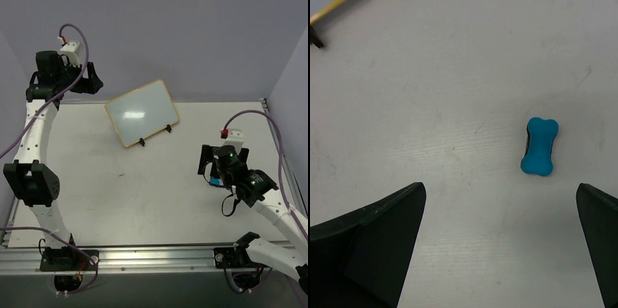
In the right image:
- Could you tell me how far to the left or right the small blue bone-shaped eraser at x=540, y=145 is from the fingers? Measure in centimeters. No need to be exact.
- Right: 5 cm.
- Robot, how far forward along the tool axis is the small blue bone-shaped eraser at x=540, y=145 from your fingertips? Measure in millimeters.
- 124 mm.
